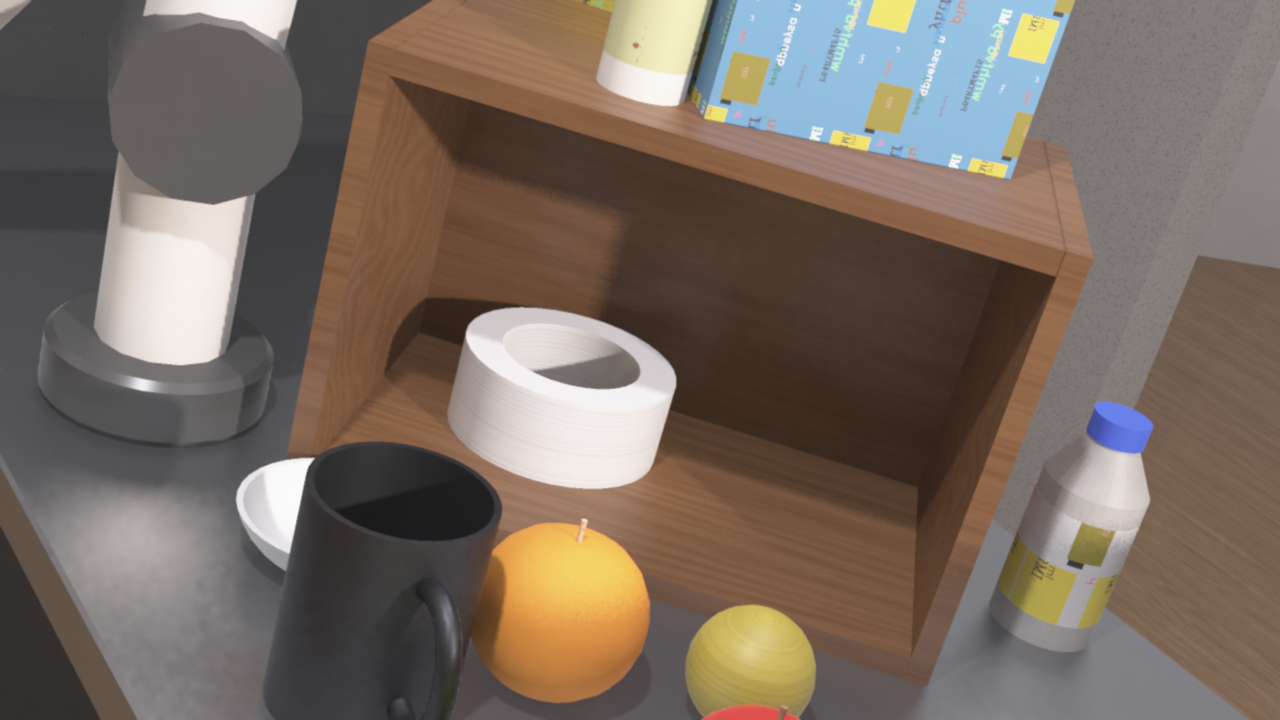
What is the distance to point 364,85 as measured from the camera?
772mm

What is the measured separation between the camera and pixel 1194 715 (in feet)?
2.873

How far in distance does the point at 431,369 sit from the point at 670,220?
0.522 ft

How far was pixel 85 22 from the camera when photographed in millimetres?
1243

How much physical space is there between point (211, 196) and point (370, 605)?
253 millimetres

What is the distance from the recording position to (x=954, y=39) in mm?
794

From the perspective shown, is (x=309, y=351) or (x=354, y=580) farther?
(x=309, y=351)

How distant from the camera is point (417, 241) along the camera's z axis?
94.0 cm

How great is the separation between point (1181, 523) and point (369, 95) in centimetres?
296.3

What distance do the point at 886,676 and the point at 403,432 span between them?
27.7 cm

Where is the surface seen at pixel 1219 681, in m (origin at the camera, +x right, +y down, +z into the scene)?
(0.968, 0.537, 2.901)

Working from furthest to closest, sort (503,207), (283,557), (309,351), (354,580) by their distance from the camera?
(503,207) → (309,351) → (283,557) → (354,580)

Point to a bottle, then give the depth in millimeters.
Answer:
(1076, 533), 873 millimeters

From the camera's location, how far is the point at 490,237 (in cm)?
99.4

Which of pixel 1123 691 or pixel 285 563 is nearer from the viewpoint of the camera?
pixel 285 563

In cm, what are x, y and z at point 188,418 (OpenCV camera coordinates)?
(-22.1, 2.9, 85.0)

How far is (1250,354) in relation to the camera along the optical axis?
4.543 meters

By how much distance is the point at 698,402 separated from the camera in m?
1.010
